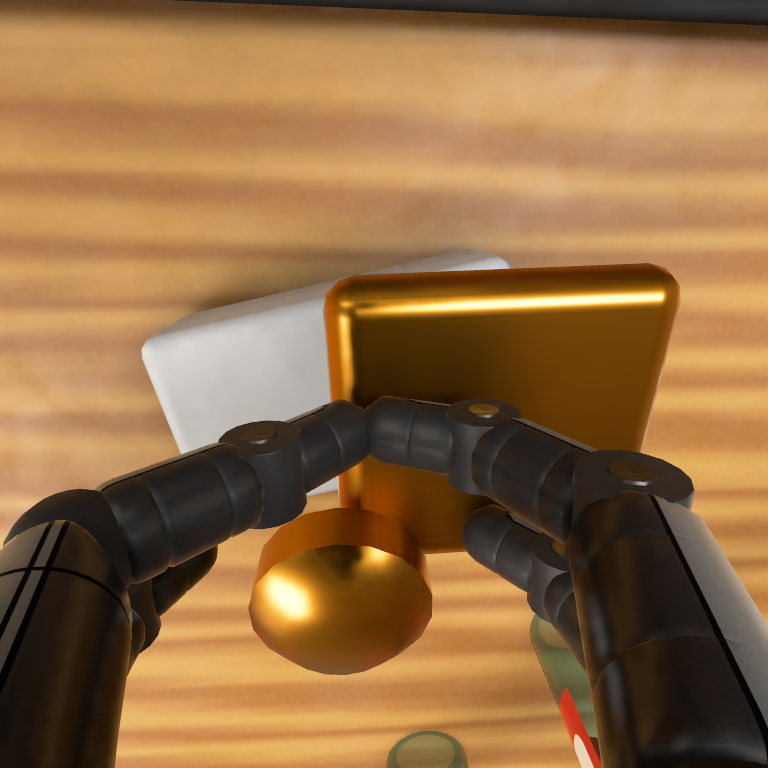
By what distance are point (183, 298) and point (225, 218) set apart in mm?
47

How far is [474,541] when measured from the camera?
0.435ft

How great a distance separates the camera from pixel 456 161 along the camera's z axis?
241 millimetres

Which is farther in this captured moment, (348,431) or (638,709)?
(348,431)

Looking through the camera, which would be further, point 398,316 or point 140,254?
point 140,254

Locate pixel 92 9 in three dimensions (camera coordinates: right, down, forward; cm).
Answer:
(-12.5, -16.1, 21.4)

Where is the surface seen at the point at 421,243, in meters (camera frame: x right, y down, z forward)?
(0.019, -0.072, 0.253)

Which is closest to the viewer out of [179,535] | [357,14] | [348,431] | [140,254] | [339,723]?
[179,535]

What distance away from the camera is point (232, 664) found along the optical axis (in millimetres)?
336

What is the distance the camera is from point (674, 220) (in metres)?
0.256

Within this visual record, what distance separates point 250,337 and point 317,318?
0.094 ft

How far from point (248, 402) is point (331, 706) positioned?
26.4 centimetres

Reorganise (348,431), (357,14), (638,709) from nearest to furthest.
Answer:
(638,709) → (348,431) → (357,14)

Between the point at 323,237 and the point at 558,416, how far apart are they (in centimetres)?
16.3

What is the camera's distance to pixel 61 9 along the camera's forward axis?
21.3cm

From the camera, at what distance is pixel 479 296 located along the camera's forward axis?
0.381ft

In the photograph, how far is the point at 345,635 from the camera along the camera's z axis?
0.436ft

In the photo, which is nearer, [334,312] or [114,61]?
[334,312]

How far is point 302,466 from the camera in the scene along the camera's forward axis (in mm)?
99

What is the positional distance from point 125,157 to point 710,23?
27.8 centimetres

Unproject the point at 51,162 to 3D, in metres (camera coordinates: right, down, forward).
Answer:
(-0.155, -0.103, 0.232)

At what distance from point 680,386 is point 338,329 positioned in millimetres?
249

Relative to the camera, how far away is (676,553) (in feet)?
0.198
